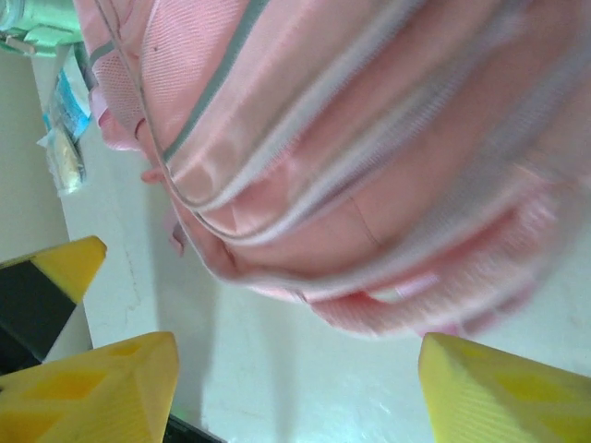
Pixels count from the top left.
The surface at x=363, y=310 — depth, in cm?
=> That's 18.0cm.
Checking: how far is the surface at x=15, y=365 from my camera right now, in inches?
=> It's roughly 7.8in from the lens.
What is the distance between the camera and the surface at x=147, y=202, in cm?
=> Estimated at 41.7cm.
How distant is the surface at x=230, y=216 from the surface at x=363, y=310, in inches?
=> The distance is about 3.6in.
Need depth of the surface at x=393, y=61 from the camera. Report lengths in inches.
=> It's about 5.3in away.
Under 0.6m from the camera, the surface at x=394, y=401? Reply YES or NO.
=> YES
